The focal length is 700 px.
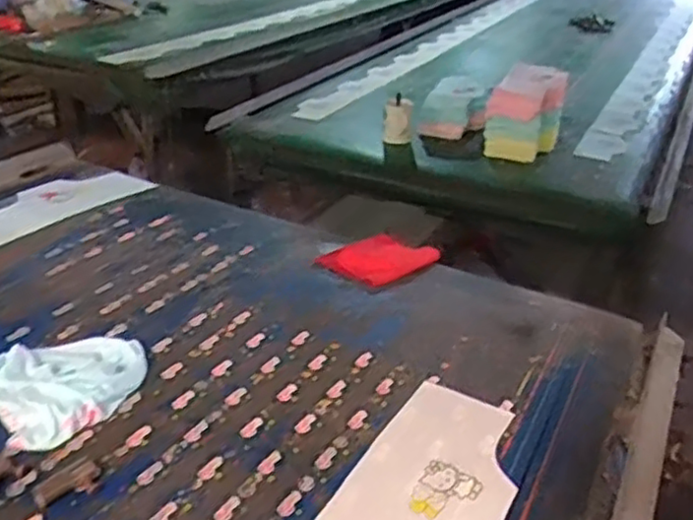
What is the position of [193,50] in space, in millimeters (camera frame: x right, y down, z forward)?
(-588, -806, 2725)

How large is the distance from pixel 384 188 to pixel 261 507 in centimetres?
150.5

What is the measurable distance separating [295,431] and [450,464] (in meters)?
0.186

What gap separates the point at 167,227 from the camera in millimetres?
1316

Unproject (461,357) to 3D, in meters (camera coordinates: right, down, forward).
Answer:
(0.159, 0.136, 0.962)

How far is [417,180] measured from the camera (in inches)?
80.81

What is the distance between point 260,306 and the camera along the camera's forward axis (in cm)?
108.3

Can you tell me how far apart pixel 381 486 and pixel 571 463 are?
0.828 ft

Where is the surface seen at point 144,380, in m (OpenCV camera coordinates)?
(-0.254, 0.152, 0.894)

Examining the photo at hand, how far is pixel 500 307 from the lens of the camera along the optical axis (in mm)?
1102

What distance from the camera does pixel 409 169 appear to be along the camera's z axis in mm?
2014

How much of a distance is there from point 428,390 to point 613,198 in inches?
42.57

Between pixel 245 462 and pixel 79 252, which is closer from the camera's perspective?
pixel 245 462

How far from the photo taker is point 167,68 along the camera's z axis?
99.32 inches

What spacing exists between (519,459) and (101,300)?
0.651 meters

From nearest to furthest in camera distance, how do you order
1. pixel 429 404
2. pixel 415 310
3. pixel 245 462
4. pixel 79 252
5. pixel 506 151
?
pixel 245 462 < pixel 429 404 < pixel 415 310 < pixel 79 252 < pixel 506 151

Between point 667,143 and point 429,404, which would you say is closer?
point 429,404

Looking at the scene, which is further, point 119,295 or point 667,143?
point 667,143

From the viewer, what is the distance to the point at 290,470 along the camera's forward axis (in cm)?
77.8

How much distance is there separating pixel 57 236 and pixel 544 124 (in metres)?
1.307

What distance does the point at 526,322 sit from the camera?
106.0 centimetres

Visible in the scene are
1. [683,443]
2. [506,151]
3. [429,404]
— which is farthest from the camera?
[683,443]

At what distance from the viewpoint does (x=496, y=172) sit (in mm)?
1941
